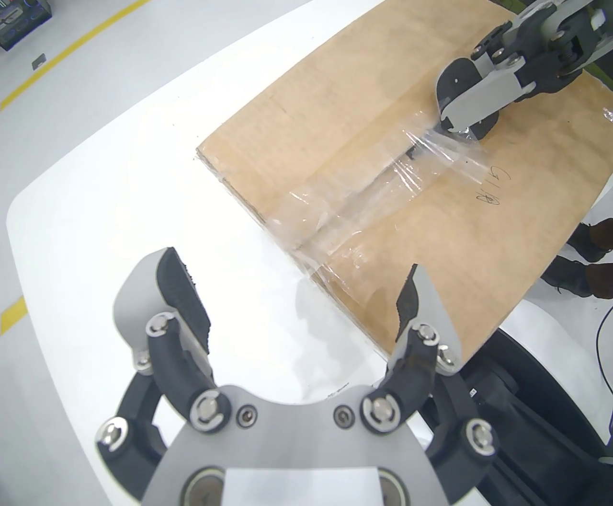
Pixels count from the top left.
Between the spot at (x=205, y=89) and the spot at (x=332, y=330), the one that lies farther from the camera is the spot at (x=205, y=89).
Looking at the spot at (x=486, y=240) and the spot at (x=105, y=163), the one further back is the spot at (x=105, y=163).
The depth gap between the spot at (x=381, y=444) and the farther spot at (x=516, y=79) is 7 centimeters.
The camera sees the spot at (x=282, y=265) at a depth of 33 centimeters.
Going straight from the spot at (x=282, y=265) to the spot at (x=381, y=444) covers 28 centimeters.
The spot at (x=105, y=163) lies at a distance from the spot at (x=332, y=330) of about 47 centimeters.
